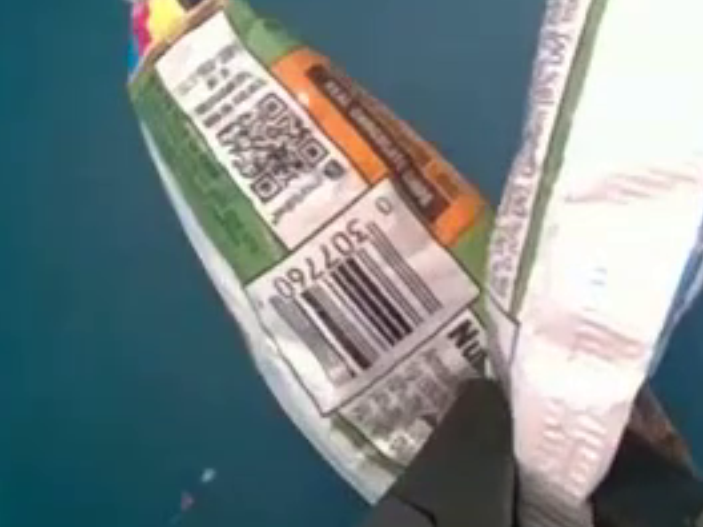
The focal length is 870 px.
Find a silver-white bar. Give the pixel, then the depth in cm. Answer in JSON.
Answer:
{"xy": [667, 115], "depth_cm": 6.6}

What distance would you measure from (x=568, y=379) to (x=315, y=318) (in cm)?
3.3

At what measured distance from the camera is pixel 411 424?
0.097m

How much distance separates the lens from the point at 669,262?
68 mm

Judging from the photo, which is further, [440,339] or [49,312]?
[49,312]

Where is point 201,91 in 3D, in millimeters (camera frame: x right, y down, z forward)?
(-16, -18, 95)

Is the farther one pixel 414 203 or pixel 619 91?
pixel 414 203

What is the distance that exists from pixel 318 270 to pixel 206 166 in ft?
0.054

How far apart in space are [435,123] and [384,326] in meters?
0.041

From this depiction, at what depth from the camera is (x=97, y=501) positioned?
13.0 cm

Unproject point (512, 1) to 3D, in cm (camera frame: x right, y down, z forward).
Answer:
(2.4, -3.8, 12.4)

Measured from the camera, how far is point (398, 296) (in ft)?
0.312

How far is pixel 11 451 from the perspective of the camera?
0.439 feet

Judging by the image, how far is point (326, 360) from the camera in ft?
0.319

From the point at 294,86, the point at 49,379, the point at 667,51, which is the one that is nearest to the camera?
the point at 667,51

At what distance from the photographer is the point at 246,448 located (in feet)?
0.417

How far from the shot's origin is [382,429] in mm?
98
